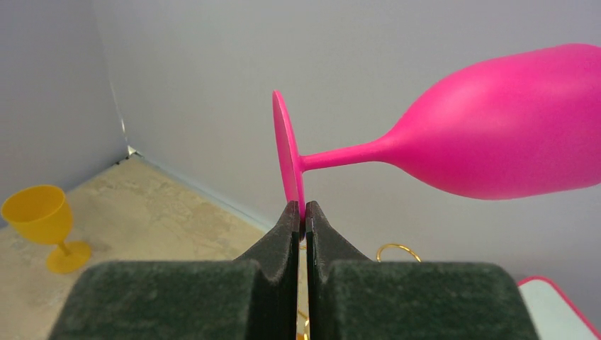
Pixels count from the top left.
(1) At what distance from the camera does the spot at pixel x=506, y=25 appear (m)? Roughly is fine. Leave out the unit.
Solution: 0.35
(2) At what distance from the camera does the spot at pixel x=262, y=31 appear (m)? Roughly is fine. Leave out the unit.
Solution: 0.50
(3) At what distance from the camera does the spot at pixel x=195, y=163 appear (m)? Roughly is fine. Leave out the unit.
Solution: 0.77
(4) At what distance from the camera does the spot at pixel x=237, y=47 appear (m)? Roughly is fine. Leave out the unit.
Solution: 0.53
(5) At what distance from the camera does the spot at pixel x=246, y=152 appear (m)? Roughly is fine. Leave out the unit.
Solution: 0.67
